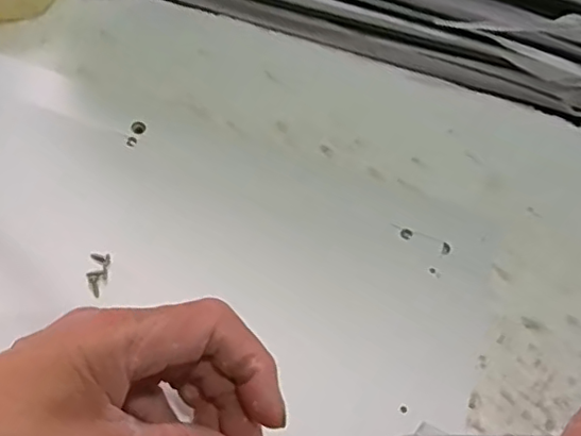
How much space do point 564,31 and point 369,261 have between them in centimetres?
16.5

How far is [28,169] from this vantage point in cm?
36.0

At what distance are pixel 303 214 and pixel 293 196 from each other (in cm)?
1.3

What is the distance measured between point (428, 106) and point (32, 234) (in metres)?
0.268

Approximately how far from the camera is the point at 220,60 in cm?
42.2

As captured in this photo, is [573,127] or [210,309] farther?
[573,127]

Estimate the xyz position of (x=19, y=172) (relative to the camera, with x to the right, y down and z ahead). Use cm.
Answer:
(-16.6, -2.9, 35.8)

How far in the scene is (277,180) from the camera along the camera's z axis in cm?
39.2

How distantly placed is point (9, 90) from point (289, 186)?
0.184 meters

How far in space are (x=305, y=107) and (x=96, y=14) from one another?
153 mm

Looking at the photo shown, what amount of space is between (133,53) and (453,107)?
21.2 centimetres

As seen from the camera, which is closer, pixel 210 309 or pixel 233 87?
pixel 210 309

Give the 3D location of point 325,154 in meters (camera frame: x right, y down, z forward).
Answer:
(0.018, -0.037, 0.400)

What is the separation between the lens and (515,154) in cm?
43.6

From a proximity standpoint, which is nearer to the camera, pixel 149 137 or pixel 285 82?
pixel 149 137

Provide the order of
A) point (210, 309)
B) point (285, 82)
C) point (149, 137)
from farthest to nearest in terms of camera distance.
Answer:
1. point (285, 82)
2. point (149, 137)
3. point (210, 309)

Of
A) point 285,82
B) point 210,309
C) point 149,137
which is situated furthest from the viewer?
point 285,82

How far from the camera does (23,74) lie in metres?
0.375

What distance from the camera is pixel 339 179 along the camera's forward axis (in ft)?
1.300

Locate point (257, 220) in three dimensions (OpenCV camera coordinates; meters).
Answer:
(-0.022, 0.002, 0.382)

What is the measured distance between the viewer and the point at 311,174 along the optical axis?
39.5 centimetres

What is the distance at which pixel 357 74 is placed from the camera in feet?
1.440

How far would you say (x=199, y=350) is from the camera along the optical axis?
23.1 cm
